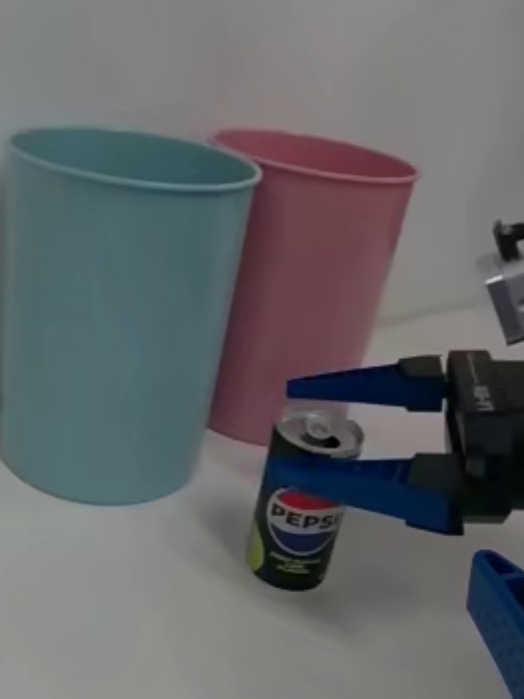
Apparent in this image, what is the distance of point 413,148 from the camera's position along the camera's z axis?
821mm

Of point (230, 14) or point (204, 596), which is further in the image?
point (230, 14)

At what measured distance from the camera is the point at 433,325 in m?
0.947

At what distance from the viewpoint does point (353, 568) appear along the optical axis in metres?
0.491

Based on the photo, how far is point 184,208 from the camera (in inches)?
16.57

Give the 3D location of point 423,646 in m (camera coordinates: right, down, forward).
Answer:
(0.090, 0.166, 0.445)

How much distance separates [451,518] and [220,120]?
391mm

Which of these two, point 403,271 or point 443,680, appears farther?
point 403,271

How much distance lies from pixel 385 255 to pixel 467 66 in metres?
0.359

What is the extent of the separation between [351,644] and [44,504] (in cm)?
20.1

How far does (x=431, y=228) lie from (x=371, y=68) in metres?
0.239

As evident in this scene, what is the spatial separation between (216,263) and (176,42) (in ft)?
0.699

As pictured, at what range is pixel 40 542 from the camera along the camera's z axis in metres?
0.445

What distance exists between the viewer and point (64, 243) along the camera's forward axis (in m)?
0.422

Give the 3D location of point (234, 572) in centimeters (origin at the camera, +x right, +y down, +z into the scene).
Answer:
(-1.7, 13.3, 46.4)

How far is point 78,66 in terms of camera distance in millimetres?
521

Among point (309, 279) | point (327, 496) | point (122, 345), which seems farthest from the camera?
point (309, 279)

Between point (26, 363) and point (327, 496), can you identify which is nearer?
point (327, 496)

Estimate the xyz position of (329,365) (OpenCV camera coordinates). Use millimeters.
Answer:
(50, 12, 598)

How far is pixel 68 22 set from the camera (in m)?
0.503

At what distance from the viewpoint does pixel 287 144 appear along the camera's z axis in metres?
0.650

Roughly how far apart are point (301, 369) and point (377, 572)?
163 mm

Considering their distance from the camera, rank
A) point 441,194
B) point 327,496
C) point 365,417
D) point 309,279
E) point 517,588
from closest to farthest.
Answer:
1. point 517,588
2. point 327,496
3. point 309,279
4. point 365,417
5. point 441,194
